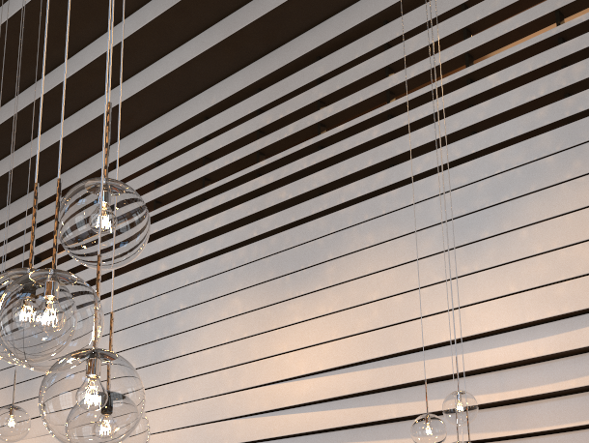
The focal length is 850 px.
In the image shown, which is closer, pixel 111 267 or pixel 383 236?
pixel 111 267

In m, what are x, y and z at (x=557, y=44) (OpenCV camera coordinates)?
(1.51, -1.00, 5.02)

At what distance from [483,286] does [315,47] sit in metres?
2.38

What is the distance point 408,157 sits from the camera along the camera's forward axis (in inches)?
214

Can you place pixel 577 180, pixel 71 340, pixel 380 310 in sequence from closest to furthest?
pixel 71 340
pixel 577 180
pixel 380 310

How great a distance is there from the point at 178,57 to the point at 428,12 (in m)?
2.05

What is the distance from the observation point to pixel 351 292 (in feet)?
17.4

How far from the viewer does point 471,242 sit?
4836mm

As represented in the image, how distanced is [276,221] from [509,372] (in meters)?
2.08

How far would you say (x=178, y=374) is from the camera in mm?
6182

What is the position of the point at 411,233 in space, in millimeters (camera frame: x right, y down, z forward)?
(709, 74, 5166)

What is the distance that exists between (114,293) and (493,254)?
141 inches

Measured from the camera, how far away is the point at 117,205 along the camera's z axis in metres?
1.53

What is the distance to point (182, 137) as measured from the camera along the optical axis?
7169mm

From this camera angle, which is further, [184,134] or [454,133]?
[184,134]

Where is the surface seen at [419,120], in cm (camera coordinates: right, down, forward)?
(78, -62, 539)

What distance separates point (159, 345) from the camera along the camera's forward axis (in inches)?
253

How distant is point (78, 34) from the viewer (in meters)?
6.98

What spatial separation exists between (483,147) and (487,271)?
29.4 inches

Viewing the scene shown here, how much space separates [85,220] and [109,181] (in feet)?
0.30

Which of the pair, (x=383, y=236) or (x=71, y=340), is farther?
(x=383, y=236)

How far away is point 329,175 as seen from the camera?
226 inches

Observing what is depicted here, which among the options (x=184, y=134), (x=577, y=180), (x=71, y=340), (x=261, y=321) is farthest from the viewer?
(x=184, y=134)
